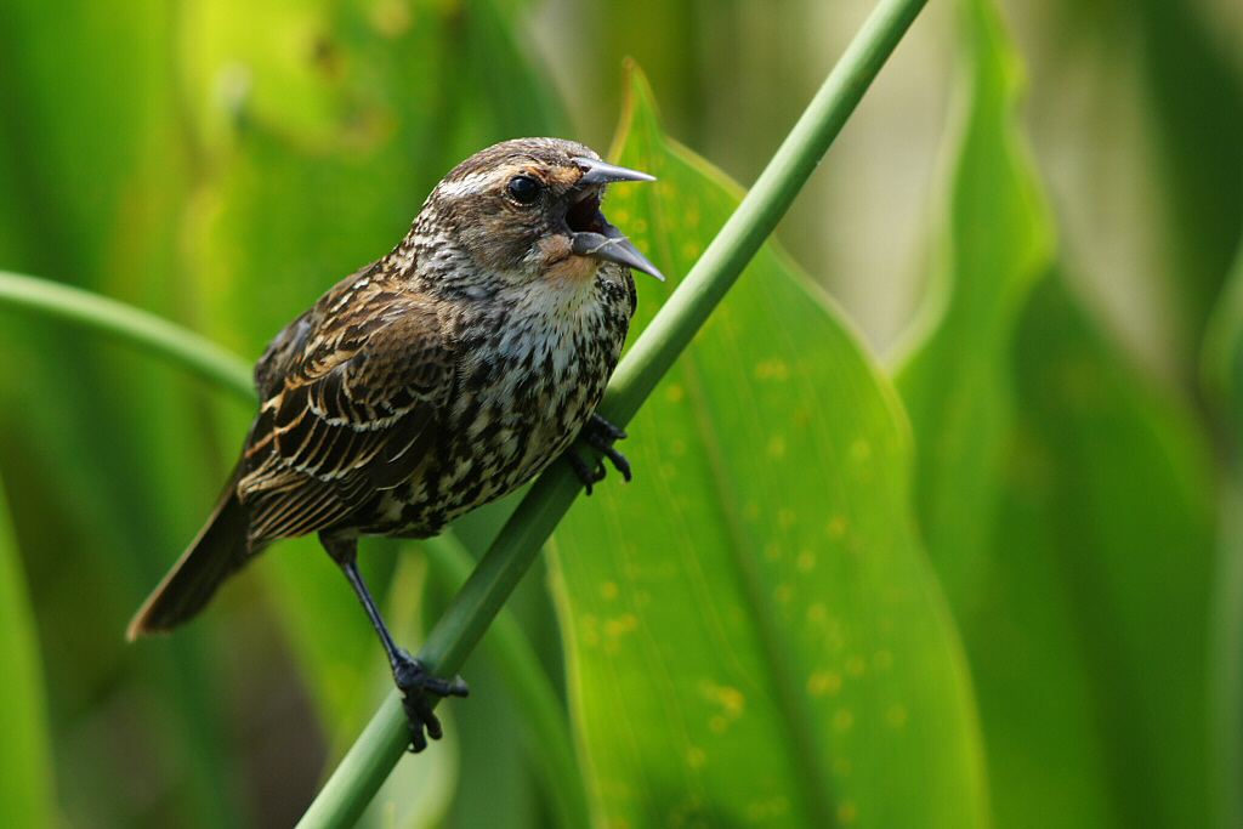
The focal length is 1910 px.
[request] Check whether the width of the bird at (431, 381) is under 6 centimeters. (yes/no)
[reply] no
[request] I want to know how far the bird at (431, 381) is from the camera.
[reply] 18.4 inches
